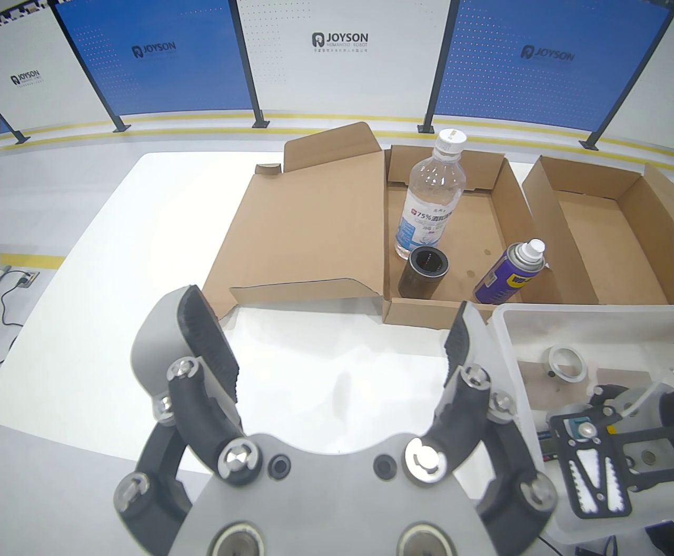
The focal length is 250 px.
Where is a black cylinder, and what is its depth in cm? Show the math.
Location: (427, 267)
Edge pixels: (405, 267), (440, 280)
Size in the image = sqrt((440 - 405)^2 + (280 - 267)^2) = 37 px
Real size: about 4.5 cm
Depth = focal length * real size / size in the image = 250 * 4.5 / 37 = 30.4 cm
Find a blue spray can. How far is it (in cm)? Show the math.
Location: (520, 261)
Edge pixels: (498, 259), (524, 285)
Size in the image = sqrt((524 - 498)^2 + (285 - 259)^2) = 37 px
Real size: about 4.2 cm
Depth = focal length * real size / size in the image = 250 * 4.2 / 37 = 28.4 cm
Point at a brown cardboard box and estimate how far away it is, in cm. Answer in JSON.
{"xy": [604, 225], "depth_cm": 43.3}
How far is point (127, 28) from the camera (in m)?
1.715
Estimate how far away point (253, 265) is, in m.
0.385
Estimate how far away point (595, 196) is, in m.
0.470
